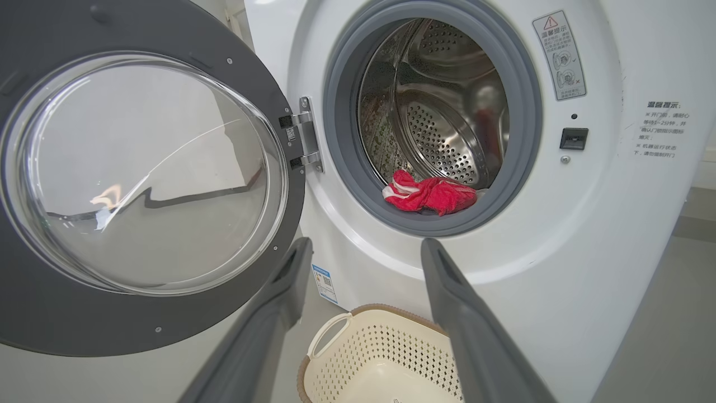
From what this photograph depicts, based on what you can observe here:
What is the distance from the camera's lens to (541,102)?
27.7cm

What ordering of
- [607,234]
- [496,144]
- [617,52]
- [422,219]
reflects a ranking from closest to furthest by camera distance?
[617,52]
[607,234]
[422,219]
[496,144]

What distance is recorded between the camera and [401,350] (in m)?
0.548

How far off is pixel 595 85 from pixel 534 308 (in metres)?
0.265

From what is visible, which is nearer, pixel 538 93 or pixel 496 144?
pixel 538 93

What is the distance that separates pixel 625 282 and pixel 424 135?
0.575 metres

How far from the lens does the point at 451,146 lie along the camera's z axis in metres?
0.717

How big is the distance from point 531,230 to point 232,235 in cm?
43.8

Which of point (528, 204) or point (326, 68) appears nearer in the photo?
point (528, 204)

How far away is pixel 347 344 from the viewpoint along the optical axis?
53.0cm

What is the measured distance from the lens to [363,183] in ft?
1.681

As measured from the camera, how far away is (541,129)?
0.287m

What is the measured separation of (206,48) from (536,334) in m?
0.605

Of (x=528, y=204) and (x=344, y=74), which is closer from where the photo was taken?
(x=528, y=204)

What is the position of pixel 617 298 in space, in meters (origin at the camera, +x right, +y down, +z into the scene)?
(0.285, 0.084, 0.289)

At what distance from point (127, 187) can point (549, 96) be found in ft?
1.629

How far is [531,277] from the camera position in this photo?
342 millimetres

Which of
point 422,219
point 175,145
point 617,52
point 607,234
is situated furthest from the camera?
point 422,219

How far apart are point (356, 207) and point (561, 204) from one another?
32.0 cm

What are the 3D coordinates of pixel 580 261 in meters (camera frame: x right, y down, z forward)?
(0.248, 0.045, 0.298)

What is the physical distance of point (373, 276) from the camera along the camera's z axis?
1.812 ft

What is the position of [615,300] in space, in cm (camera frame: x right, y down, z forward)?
(28.5, 8.7, 29.2)

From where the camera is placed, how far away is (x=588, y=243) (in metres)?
0.285
